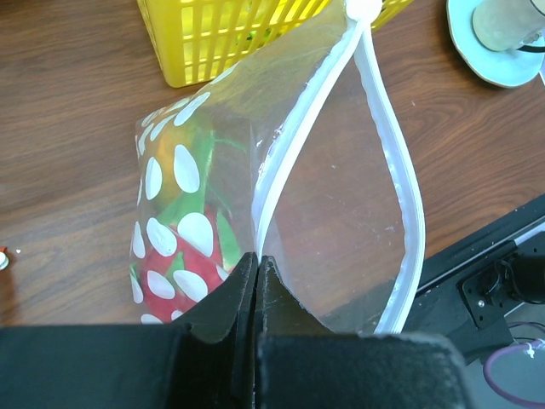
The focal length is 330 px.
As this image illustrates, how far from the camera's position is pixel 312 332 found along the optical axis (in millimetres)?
73

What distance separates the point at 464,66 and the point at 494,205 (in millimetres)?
221

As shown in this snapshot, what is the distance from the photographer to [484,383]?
0.444 meters

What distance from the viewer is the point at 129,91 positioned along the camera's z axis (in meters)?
0.364

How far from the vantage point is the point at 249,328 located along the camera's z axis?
0.082 meters

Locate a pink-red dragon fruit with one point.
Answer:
(174, 273)

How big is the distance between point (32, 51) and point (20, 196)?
15.2 centimetres

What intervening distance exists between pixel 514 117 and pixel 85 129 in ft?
2.038

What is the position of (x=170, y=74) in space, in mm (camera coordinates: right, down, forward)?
(-109, -135, 336)

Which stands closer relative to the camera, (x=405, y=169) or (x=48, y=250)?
(x=405, y=169)

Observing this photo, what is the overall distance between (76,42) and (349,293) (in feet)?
1.389

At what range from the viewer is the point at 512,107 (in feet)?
1.758

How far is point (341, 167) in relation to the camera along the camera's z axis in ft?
1.443

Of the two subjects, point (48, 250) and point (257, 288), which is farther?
point (48, 250)

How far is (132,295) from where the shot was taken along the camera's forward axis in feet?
1.102

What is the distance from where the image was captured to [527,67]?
53.0cm

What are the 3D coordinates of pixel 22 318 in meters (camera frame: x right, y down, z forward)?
(-0.241, 0.105, 0.310)
